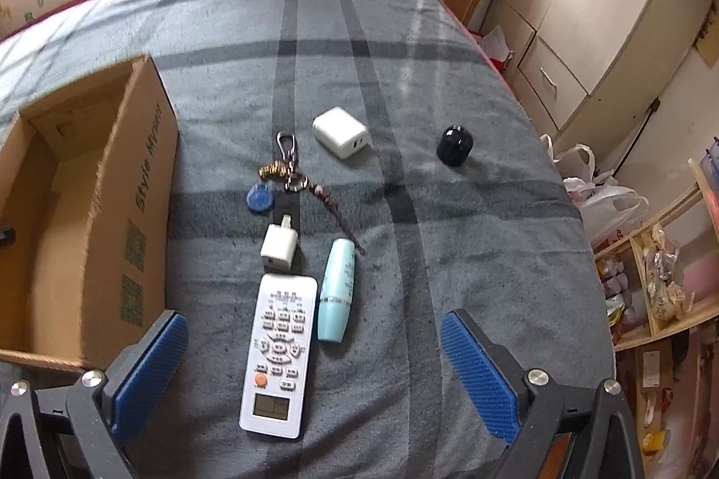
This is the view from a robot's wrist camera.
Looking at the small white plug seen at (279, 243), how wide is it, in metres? 0.028 metres
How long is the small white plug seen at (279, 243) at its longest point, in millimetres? 50 millimetres
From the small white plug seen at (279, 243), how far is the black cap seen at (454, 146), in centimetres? 21.8 centimetres
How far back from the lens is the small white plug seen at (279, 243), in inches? 10.3 inches
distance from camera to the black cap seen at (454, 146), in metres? 0.312 metres
